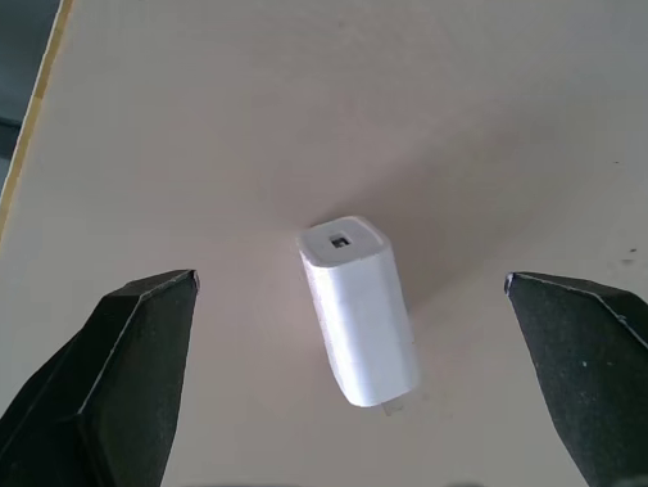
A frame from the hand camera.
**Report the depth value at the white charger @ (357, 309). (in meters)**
about 0.144 meters

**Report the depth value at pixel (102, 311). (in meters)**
about 0.074 meters

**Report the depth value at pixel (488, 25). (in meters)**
about 0.167 meters

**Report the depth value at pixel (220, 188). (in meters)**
about 0.161 meters

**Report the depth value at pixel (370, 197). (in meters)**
about 0.174 meters

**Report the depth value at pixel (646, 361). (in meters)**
about 0.068 meters

